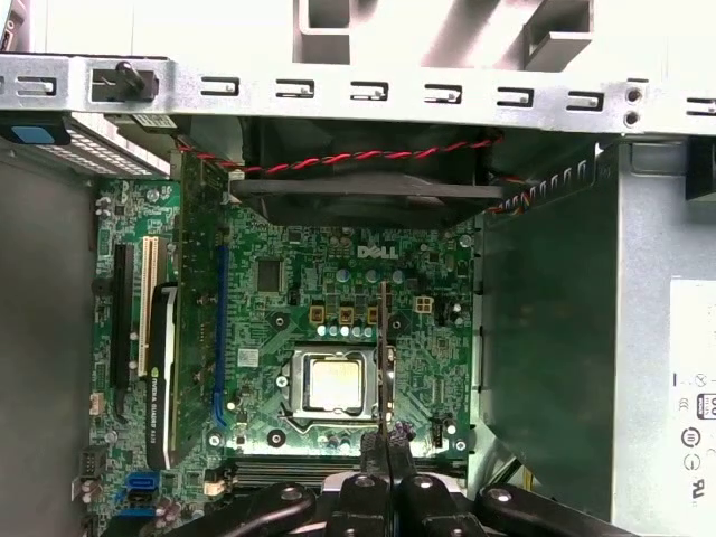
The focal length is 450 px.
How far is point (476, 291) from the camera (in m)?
0.297
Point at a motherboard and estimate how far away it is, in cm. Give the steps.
Location: (274, 377)
Endpoints: (94, 342), (471, 358)
Size in the image = sqrt((471 - 94)^2 + (358 - 342)^2) = 377 px
True size ≈ 24.4 cm
Depth = focal length * true size / size in the image = 450 * 24.4 / 377 = 29.1 cm
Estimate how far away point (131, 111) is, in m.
0.130
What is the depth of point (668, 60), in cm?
30.7
